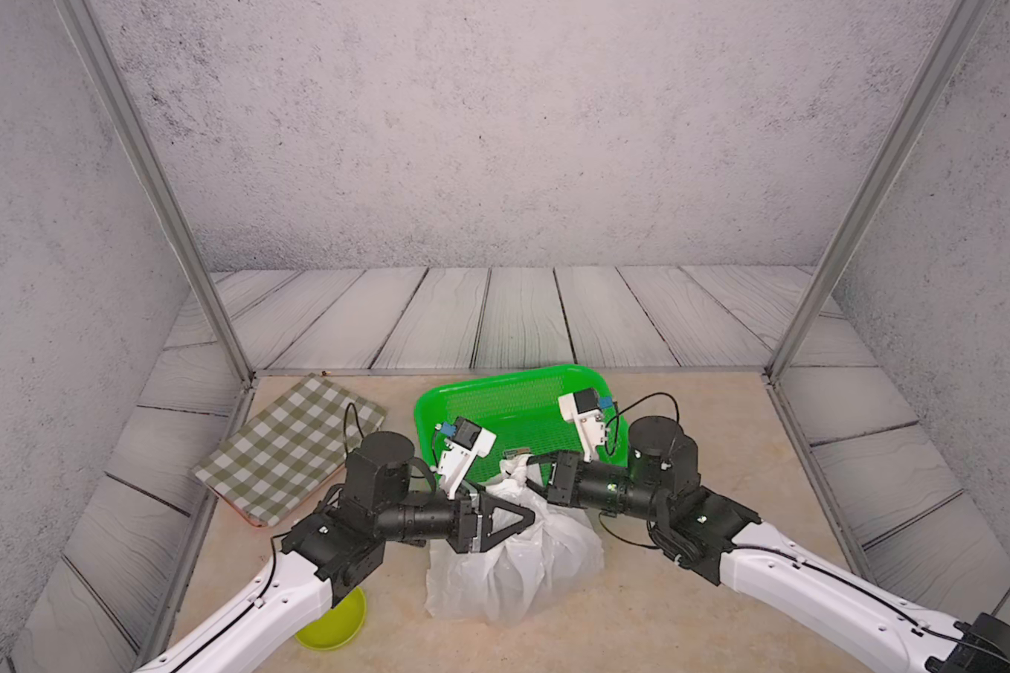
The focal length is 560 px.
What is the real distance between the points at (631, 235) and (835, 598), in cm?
73.6
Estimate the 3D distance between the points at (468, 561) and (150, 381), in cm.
61.5
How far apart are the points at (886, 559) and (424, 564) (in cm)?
77.7
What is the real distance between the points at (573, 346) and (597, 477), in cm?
62.6
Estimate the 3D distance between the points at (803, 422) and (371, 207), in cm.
98.0
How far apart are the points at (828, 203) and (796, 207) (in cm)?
5.2
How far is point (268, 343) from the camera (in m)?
1.211
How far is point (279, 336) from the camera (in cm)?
120.7
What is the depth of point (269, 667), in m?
0.843
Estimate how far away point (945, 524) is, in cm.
82.8
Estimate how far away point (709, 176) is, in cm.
94.7
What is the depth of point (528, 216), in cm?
100.5
